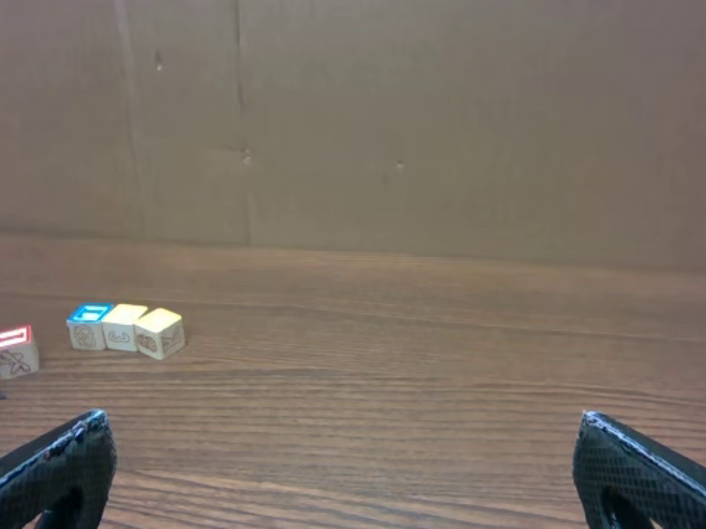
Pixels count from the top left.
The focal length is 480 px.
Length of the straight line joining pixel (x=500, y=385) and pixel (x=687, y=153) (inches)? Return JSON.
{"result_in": 15.2}

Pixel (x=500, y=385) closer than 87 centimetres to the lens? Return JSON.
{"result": true}

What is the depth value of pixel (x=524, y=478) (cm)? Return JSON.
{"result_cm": 31.7}

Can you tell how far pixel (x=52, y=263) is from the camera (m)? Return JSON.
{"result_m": 0.583}

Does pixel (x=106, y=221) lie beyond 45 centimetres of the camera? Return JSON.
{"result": true}

